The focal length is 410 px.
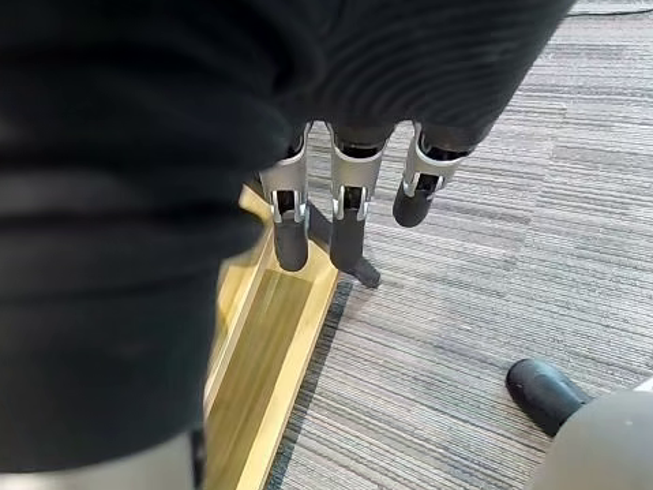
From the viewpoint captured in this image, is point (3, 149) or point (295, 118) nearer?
point (3, 149)

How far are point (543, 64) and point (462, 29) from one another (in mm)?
676

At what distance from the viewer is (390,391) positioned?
0.566m

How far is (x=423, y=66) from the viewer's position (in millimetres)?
70

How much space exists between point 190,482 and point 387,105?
7.4 cm

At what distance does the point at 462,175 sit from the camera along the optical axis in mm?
619

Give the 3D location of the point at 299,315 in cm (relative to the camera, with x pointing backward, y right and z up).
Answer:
(-54.9, -3.7, -9.6)

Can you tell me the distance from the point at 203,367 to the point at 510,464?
0.544 meters

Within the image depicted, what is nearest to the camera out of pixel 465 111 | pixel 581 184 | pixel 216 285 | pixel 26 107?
pixel 26 107

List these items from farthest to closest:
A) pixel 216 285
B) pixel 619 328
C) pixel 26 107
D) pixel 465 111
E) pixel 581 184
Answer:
pixel 581 184
pixel 619 328
pixel 465 111
pixel 216 285
pixel 26 107

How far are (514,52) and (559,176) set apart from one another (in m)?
0.572

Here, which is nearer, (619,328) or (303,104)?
(303,104)

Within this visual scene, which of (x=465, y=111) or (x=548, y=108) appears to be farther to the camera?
(x=548, y=108)

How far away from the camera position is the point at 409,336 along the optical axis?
57.9 cm

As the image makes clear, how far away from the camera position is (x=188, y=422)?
0.195ft

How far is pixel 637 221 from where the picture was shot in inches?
19.98

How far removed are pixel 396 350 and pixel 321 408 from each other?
0.473 feet

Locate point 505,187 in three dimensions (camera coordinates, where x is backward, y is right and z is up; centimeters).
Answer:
(-58.8, 25.2, 8.0)

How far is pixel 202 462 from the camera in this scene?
6.7 centimetres

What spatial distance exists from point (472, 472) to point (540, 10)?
1.829 feet

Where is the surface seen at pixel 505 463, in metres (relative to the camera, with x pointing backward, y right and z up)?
(-0.483, 0.218, -0.266)

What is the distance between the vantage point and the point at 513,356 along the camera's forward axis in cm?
51.7

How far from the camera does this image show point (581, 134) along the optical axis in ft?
1.868
